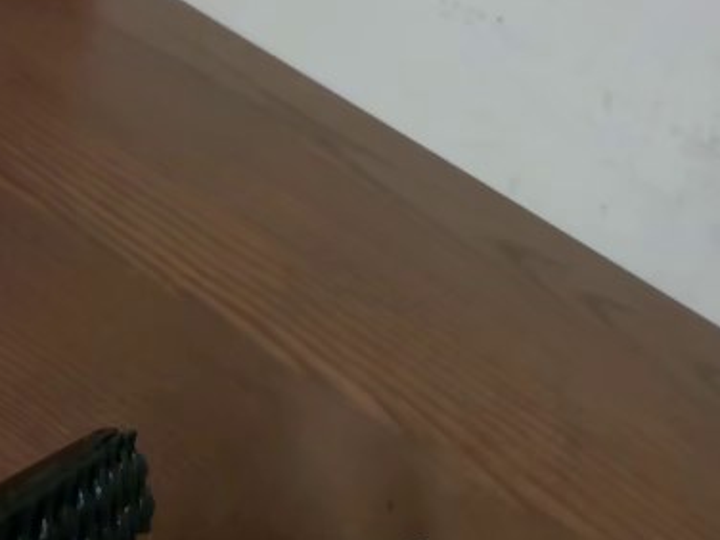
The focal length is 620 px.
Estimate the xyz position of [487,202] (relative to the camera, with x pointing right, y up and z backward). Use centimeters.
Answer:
(12.1, 6.4, -57.5)

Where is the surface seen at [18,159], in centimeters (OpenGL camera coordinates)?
(-19.0, 6.3, -38.4)

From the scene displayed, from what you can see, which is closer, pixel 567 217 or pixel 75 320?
pixel 75 320

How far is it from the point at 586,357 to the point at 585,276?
0.117 meters

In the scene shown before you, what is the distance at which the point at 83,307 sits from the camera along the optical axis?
1.046 feet

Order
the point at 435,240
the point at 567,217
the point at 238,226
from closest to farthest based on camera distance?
the point at 238,226 → the point at 435,240 → the point at 567,217

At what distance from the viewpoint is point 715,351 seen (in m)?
0.521

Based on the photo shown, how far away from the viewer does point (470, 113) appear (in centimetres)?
58.4

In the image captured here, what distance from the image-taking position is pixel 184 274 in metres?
0.360

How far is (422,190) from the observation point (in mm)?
547

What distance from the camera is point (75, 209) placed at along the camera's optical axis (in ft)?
1.209

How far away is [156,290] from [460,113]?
1.163 feet

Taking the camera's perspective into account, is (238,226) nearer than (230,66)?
Yes

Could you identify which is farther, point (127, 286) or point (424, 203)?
point (424, 203)

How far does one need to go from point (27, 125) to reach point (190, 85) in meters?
0.152

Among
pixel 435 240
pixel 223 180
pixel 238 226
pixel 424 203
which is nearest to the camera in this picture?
pixel 238 226

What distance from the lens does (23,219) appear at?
349 millimetres

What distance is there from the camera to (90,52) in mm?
514

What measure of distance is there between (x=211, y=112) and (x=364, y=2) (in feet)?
0.620

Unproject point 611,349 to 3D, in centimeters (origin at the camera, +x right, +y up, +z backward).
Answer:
(19.5, -6.2, -45.9)

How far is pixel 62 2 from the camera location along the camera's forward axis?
56.0 centimetres

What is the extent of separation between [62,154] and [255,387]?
0.654 feet

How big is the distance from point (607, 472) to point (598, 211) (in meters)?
0.289
